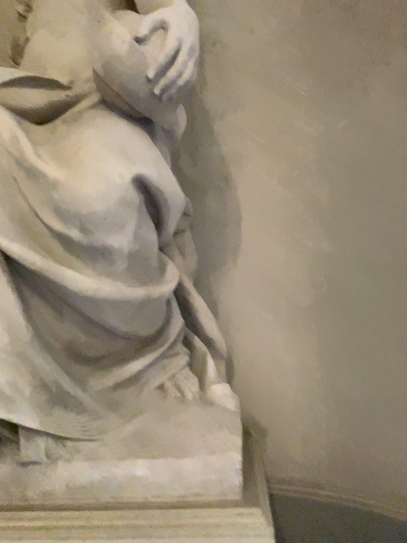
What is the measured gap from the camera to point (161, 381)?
183 centimetres

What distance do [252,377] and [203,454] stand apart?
2.97 feet

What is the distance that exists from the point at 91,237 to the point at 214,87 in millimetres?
1571

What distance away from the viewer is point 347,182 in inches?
83.1

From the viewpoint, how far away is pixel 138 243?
1.52 metres

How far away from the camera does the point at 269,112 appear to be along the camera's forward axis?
94.7 inches

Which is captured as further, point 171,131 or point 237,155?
point 237,155

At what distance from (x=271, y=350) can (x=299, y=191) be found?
2.66 feet

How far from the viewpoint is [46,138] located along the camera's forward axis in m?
1.54

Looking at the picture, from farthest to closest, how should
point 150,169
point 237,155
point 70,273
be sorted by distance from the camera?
point 237,155 > point 150,169 > point 70,273

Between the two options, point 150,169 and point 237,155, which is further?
point 237,155

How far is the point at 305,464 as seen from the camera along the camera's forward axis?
84.9 inches

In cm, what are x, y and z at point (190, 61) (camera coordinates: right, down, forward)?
(-5, -70, 152)

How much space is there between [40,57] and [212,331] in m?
1.42

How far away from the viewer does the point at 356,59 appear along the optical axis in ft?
6.90

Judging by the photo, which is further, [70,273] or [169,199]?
[169,199]

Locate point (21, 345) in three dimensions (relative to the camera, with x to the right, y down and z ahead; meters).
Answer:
(-0.55, 0.23, 1.37)

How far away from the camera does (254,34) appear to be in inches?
97.9

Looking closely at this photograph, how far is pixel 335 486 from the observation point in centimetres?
206

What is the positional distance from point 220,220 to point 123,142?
41.9 inches

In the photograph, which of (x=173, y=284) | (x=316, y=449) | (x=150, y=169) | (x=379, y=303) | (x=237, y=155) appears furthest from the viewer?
(x=237, y=155)

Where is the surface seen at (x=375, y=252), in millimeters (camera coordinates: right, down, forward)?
(748, -77, 1992)

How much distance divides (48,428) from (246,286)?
1240 millimetres
